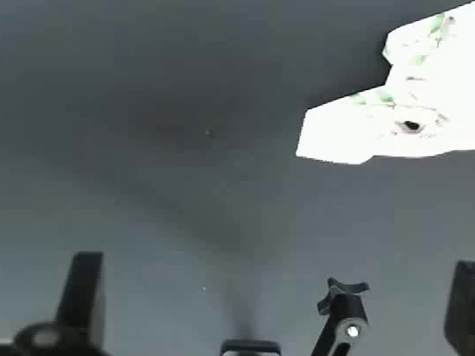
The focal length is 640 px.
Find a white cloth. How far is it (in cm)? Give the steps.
Location: (434, 113)
Endpoints: (393, 30), (406, 156)
Size in the image = √((406 - 393)² + (156 - 30)²) = 127 px
Physical size ≈ 11.8 cm
Distance from the camera = focal length · physical size / size in the image = 640 · 11.8 / 127 = 59.5 cm
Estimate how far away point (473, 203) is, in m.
0.703
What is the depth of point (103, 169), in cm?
68.7
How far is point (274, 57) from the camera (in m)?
0.613
